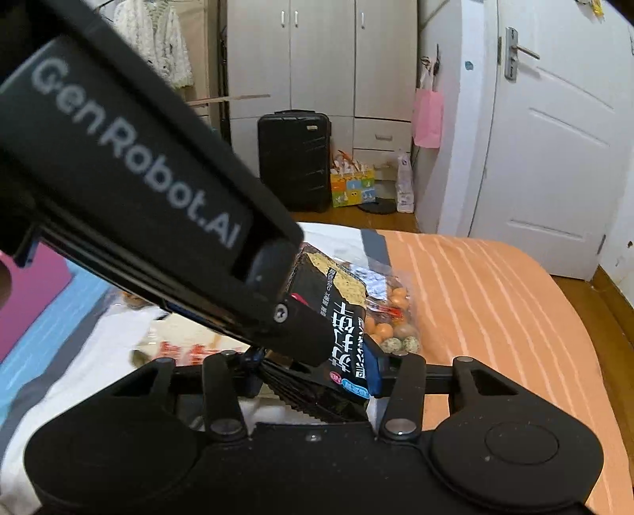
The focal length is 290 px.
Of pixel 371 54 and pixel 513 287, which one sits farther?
pixel 371 54

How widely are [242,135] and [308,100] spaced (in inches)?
16.65

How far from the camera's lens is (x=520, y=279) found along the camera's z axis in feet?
1.04

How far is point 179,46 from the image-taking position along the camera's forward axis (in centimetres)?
118.4

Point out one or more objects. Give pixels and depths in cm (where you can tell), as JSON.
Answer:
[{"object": "colourful box", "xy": [352, 188], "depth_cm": 163.4}, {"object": "black suitcase", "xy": [293, 158], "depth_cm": 142.3}, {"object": "white door", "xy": [554, 138]}]

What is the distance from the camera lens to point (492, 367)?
204 mm

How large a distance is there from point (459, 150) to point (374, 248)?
0.89 m

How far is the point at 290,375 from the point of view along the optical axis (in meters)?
0.10

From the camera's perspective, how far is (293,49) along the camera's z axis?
1.26 meters

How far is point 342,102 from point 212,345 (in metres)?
1.62

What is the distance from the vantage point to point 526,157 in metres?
0.90

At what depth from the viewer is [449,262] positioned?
0.34 meters

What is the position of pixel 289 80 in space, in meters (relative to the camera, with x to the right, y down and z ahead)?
(-0.131, -1.069, 1.367)

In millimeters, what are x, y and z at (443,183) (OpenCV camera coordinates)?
(541, -383, 1107)

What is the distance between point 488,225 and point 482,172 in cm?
23.6

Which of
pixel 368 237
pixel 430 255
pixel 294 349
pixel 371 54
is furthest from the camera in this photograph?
pixel 371 54

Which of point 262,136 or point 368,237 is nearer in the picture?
point 368,237

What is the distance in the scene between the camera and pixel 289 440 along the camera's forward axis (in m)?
0.05
